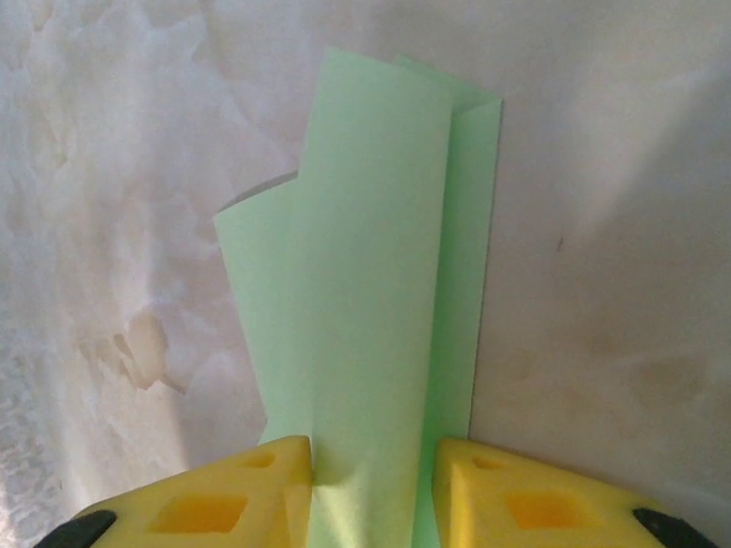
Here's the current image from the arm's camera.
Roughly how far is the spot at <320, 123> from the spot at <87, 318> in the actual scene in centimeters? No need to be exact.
about 15 cm
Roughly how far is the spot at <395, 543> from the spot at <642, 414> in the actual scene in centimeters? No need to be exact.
about 5 cm
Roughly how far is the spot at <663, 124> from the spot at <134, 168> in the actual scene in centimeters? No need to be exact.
about 14 cm
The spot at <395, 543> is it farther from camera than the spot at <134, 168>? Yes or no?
no
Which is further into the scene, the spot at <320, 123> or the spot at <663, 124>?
the spot at <320, 123>
